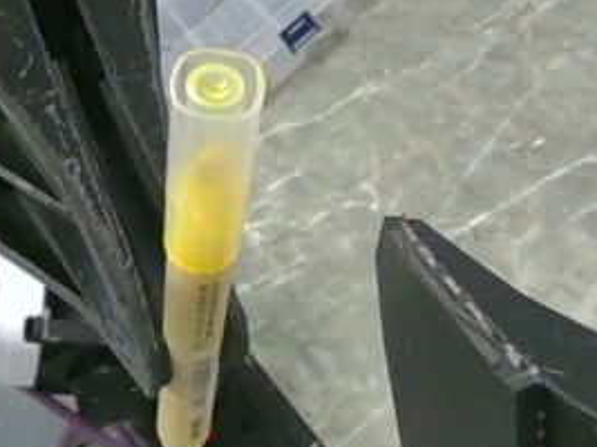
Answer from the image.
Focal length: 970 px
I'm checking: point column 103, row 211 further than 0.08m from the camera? yes
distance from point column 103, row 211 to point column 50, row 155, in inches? 0.6in
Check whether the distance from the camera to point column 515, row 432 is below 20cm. yes
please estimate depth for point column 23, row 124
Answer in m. 0.177m
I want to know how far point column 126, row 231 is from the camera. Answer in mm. 182mm
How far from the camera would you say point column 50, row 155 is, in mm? 178mm
